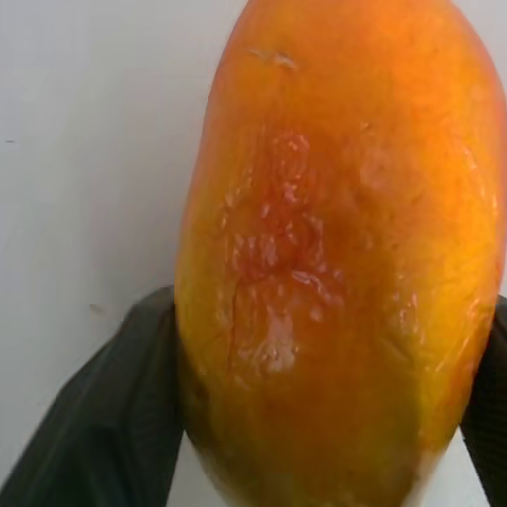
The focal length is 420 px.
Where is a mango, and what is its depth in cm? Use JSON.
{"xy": [340, 258], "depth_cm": 5.8}
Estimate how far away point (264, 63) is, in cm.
6.1
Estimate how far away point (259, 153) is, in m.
0.061
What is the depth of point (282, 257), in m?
0.060
